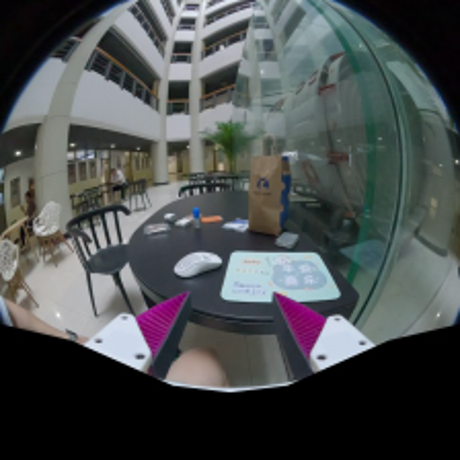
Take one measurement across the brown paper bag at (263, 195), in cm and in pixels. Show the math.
Real size ≈ 14.1 cm
Edge pixels: (249, 195), (288, 195)
Apparent size = 288 − 249 = 39 px
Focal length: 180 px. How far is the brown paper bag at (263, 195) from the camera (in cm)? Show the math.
Depth = focal length × real size ÷ apparent size = 180 × 14.1 ÷ 39 = 65.1 cm
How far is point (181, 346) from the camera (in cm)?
96.7
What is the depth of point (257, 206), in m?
0.643
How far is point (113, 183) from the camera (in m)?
4.906
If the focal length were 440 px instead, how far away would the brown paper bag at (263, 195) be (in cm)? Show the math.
Depth = focal length × real size ÷ apparent size = 440 × 14.1 ÷ 39 = 159.1 cm
